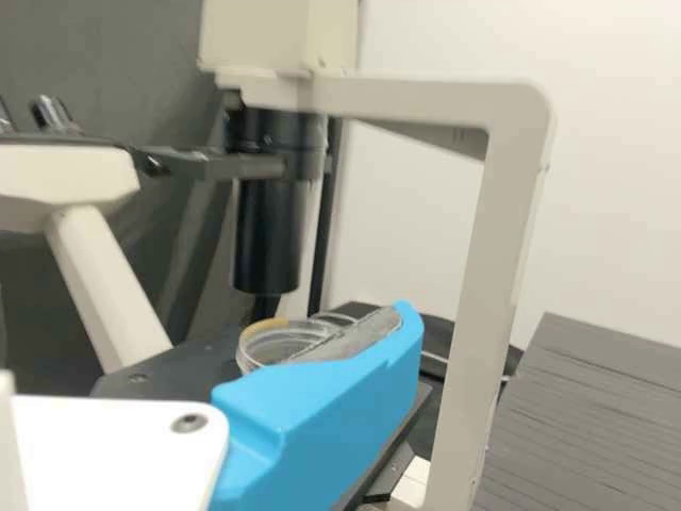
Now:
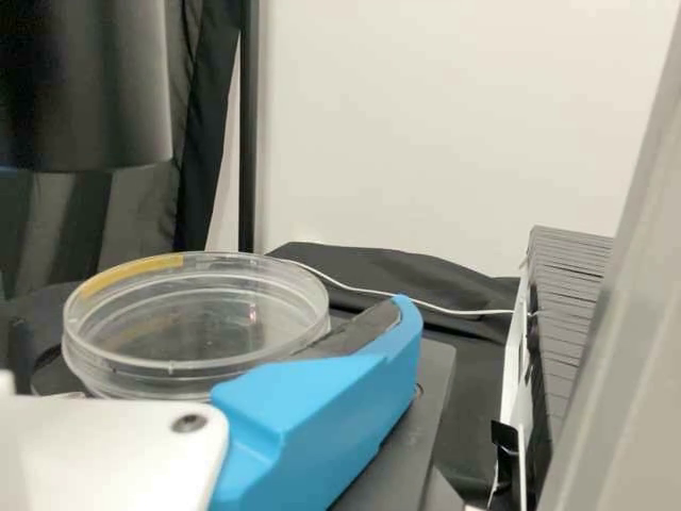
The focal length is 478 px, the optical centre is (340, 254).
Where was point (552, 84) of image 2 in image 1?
[552, 282]
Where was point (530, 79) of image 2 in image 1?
[534, 276]
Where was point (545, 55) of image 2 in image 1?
[544, 261]
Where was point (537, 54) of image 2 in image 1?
[538, 259]
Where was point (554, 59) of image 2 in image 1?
[552, 263]
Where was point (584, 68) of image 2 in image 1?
[575, 272]
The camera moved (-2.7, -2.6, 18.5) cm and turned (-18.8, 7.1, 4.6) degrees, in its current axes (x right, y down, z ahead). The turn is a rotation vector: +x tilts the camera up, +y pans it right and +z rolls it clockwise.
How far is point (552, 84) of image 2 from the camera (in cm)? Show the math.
Match in image 1: (552, 282)
Lens distortion: small
With the camera's turn undone = (552, 282) rotated by (18.8, -7.1, -4.6) degrees = (486, 109)
Parallax in x = 486 - 552 = -66 px
Pixels from centre = 486 - 340 = 146 px
Depth = (focal length · move right - pixels from centre · move ahead) / parallax = (478 · (-2.7) - 146 · 18.5) / (-66) = (-1290.6 - 2701) / (-66) = -3991.6 / (-66) = 60.5 cm
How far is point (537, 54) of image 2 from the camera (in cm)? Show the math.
Match in image 1: (538, 259)
Lens distortion: small
With the camera's turn undone = (538, 259) rotated by (18.8, -7.1, -4.6) degrees = (474, 86)
Parallax in x = 474 - 537 = -63 px
Pixels from centre = 474 - 340 = 134 px
Depth = (focal length · move right - pixels from centre · move ahead) / parallax = (478 · (-2.7) - 134 · 18.5) / (-63) = (-1290.6 - 2479) / (-63) = -3769.6 / (-63) = 59.8 cm
